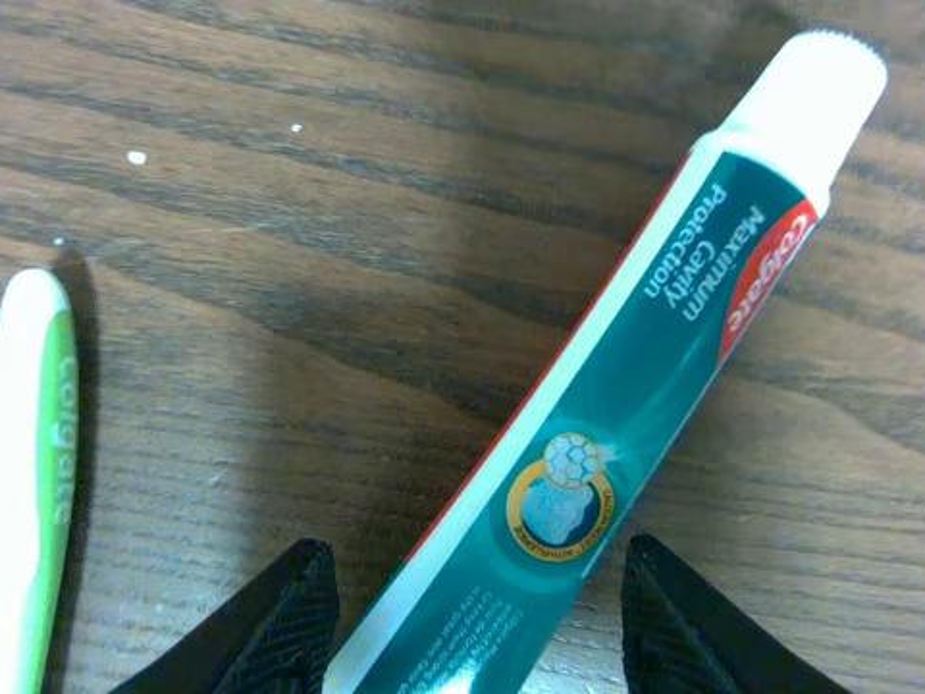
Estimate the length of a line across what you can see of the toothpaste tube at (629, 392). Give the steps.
True span: about 1.9 cm
Edge pixels: (565, 347), (680, 427)
Span in pixels = sqrt((680 - 565)^2 + (427 - 347)^2) = 140 px
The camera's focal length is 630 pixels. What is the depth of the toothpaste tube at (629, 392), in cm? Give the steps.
Distance from the camera = focal length * true span / span in pixels = 630 * 1.9 / 140 = 8.6 cm
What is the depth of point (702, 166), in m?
0.087
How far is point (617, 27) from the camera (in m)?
0.108
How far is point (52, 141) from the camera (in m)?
0.105
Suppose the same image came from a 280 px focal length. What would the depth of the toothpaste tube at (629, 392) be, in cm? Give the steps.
Distance from the camera = focal length * true span / span in pixels = 280 * 1.9 / 140 = 3.8 cm
